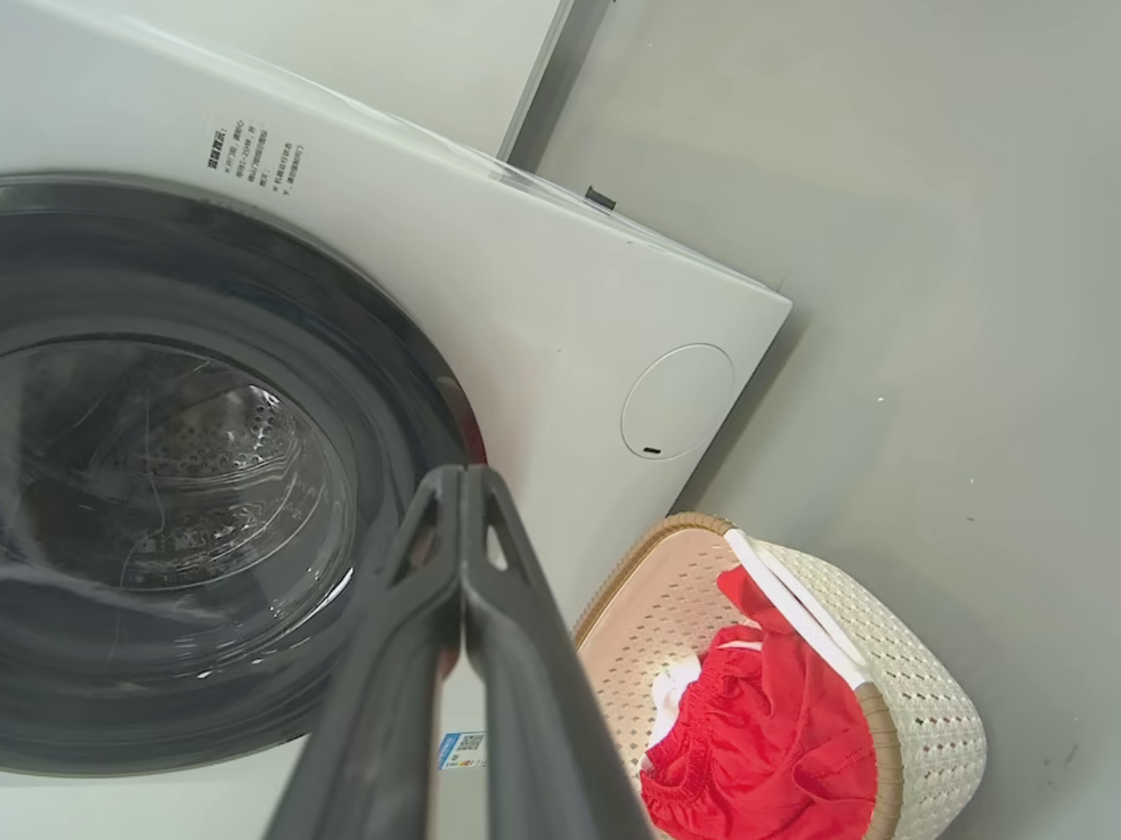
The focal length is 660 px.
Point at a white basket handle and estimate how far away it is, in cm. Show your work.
Location: (818, 629)
Edges: (732, 529), (864, 682)
Apparent size = sqrt((864 - 732)^2 + (682 - 529)^2) = 202 px
Real size: about 10.9 cm
Depth = focal length * real size / apparent size = 660 * 10.9 / 202 = 35.6 cm
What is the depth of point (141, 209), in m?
0.349
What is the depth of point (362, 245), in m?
0.412
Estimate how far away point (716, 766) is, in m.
0.492
